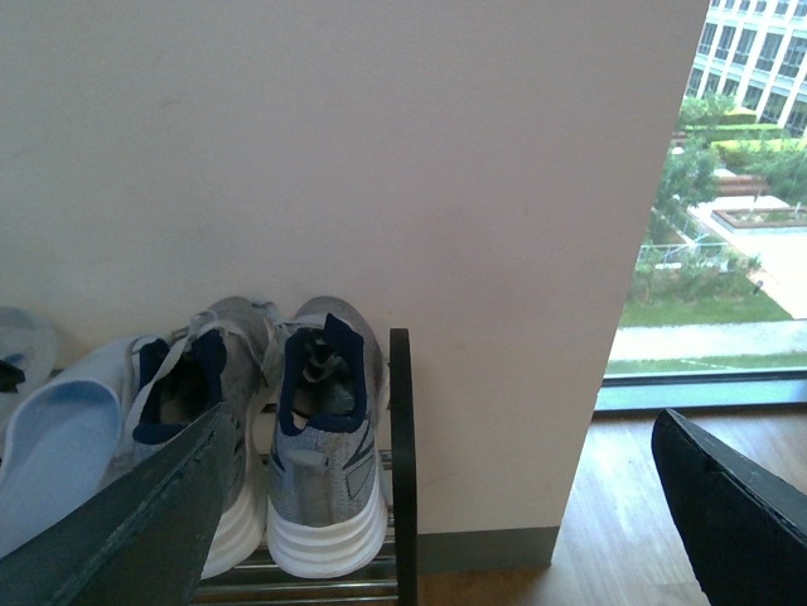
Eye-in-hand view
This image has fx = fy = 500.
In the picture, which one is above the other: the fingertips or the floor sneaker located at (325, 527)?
the fingertips

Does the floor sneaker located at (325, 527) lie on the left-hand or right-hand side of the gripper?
left

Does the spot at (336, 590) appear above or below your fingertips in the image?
below

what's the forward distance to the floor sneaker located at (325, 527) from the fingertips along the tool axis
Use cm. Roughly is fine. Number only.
15

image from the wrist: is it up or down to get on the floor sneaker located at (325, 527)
down

